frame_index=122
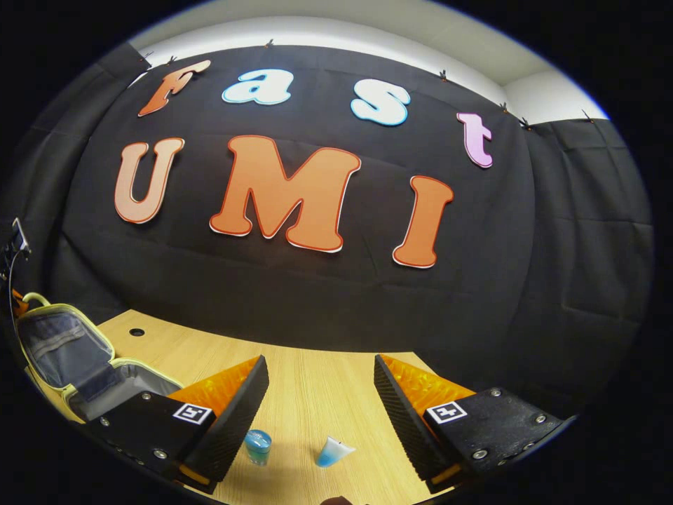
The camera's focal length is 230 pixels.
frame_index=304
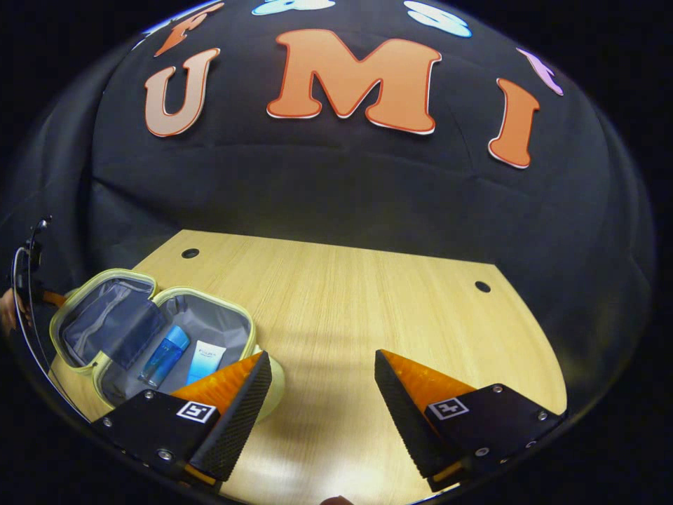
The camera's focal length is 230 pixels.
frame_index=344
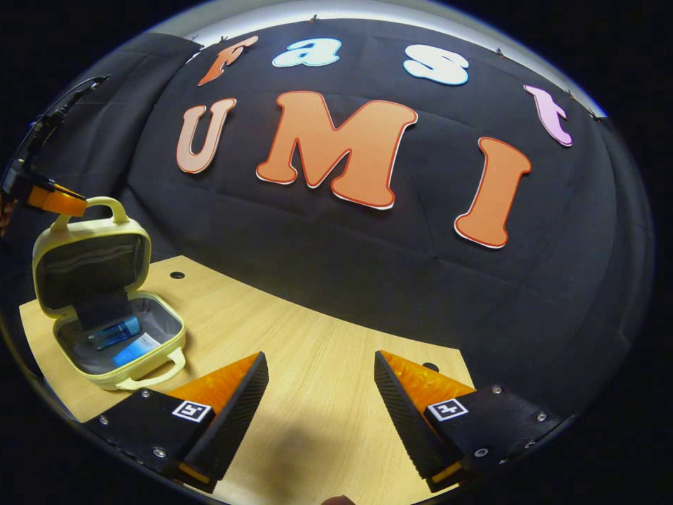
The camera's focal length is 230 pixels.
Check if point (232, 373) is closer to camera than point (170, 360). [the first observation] yes
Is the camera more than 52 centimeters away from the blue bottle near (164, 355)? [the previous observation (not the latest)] no
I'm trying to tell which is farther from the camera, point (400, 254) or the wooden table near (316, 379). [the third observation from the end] point (400, 254)
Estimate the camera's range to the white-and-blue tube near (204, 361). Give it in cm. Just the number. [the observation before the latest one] 27.3
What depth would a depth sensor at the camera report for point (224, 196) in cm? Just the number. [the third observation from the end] 54.4
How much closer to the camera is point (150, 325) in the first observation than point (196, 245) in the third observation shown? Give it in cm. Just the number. 18.1
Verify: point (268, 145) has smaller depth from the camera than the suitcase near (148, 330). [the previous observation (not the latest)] no
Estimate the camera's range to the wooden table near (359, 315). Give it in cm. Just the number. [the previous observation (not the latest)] 44.5
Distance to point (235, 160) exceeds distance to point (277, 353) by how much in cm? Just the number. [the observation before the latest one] 13.7
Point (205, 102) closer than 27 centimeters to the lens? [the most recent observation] no
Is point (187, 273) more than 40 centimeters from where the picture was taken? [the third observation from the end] yes
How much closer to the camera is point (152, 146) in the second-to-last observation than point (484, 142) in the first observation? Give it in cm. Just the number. 20.8
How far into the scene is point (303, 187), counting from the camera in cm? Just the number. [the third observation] 55.1
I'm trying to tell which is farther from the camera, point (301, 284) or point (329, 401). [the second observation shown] point (301, 284)
